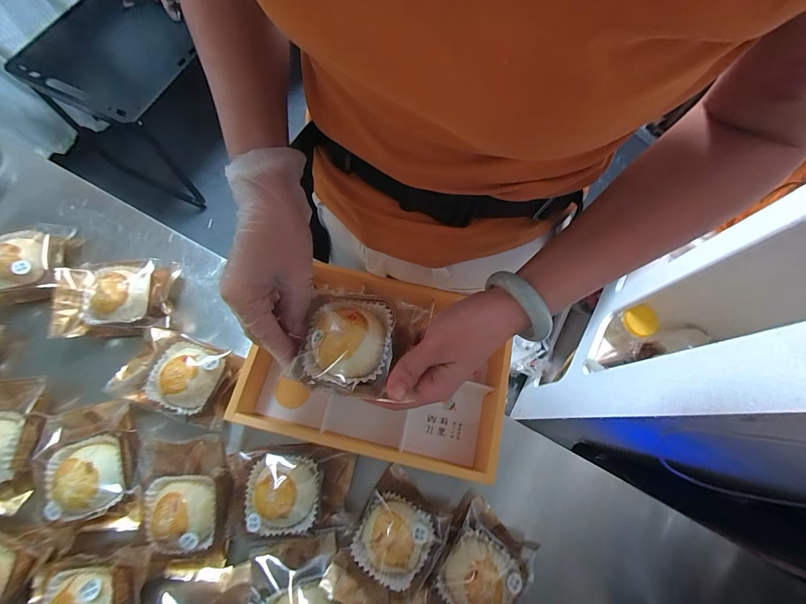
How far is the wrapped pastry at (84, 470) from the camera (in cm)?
33.6
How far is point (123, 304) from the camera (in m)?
0.37
